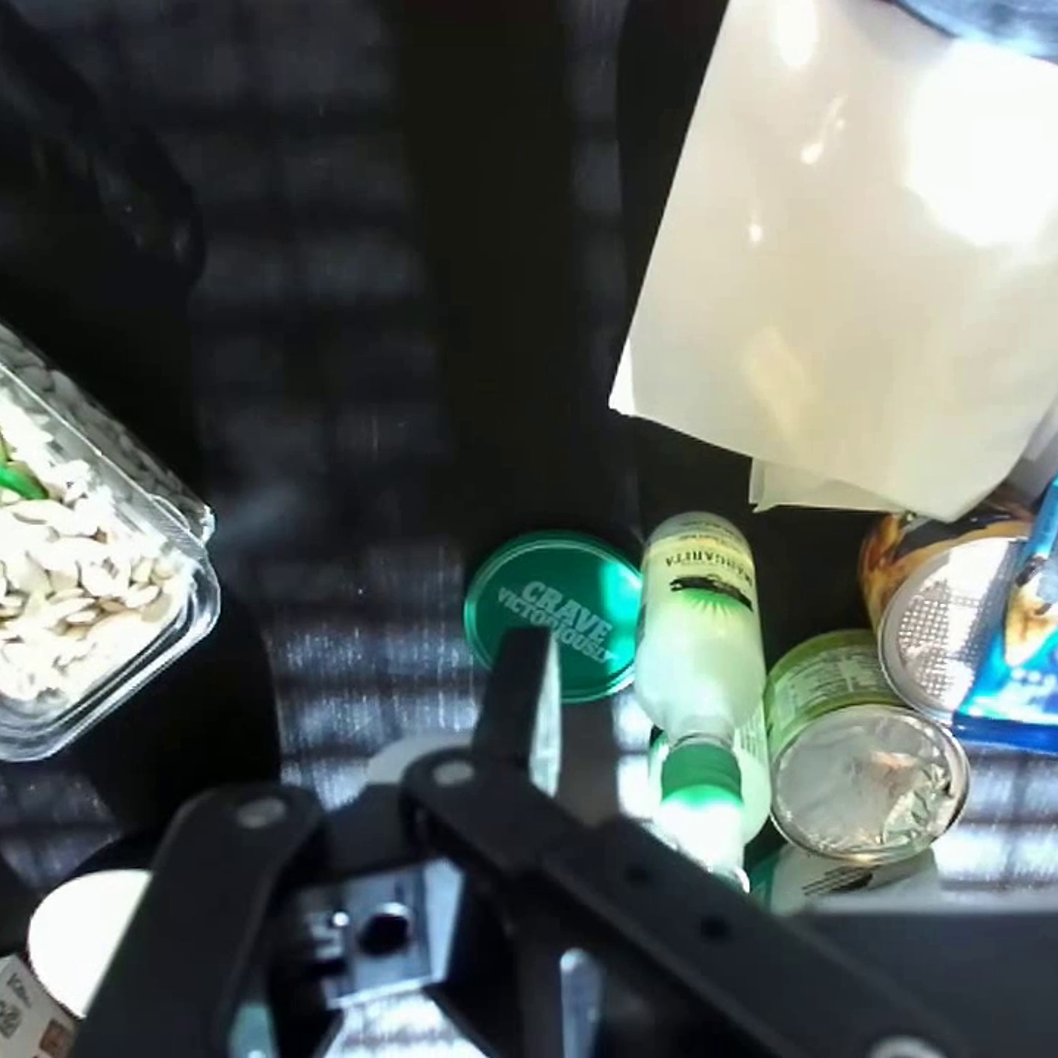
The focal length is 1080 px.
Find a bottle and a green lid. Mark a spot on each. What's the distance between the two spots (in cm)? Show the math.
Bottle: at (697, 637), depth ≈ 37.6 cm
Green lid: at (554, 582), depth ≈ 47.9 cm
Offset across the image ≈ 6.1 cm
Depth offset = 47.9 - 37.6 = 10.3 cm
Distance = sqrt(offset across the image^2 + depth offset^2) = sqrt(6.1^2 + 10.3^2) = 12.0 cm
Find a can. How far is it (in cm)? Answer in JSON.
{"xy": [867, 758], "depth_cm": 45.5}
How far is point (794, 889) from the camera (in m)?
0.51
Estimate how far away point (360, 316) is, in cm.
44.1
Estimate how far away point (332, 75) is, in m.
0.40
